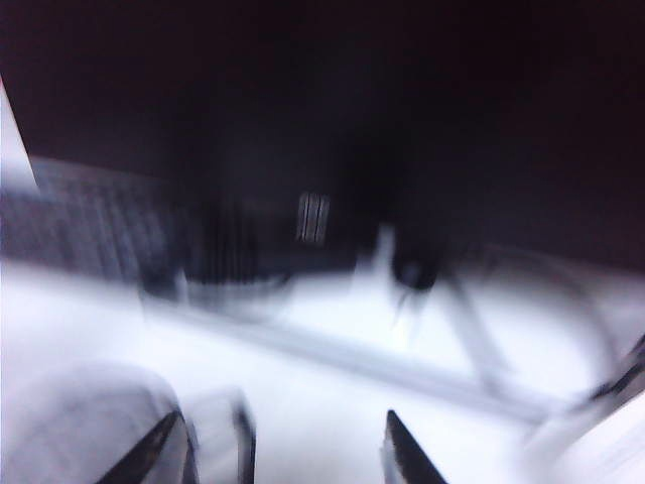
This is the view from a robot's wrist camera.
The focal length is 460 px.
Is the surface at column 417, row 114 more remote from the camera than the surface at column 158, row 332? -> no
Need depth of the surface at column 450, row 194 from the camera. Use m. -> ~0.284m
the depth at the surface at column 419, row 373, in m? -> ~0.348m
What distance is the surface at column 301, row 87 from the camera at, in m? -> ~0.280m
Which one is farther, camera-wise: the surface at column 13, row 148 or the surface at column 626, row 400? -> the surface at column 13, row 148
